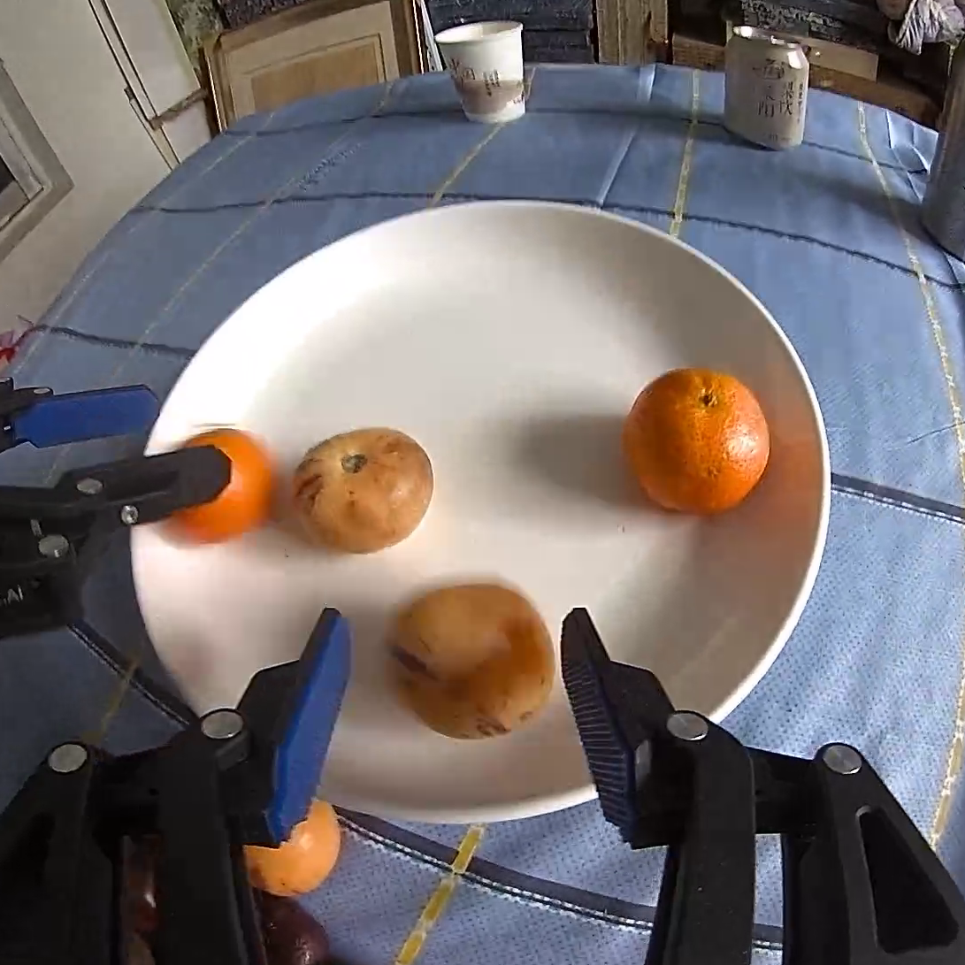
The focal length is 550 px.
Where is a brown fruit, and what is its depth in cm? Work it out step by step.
Position in the image: (363, 490)
Edges: (296, 507), (432, 473)
Span in pixels = √((432 - 296)² + (507 - 473)²) = 140 px
True span ≈ 4.6 cm
Depth = focal length × true span / span in pixels = 550 × 4.6 / 140 = 18.1 cm
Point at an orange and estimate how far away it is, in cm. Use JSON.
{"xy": [698, 430], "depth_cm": 14.6}
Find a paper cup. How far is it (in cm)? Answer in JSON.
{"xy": [481, 55], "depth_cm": 32.8}
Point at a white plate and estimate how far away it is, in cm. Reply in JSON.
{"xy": [506, 334], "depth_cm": 23.2}
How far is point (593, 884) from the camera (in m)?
0.127
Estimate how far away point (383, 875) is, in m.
0.139
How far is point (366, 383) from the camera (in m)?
0.234
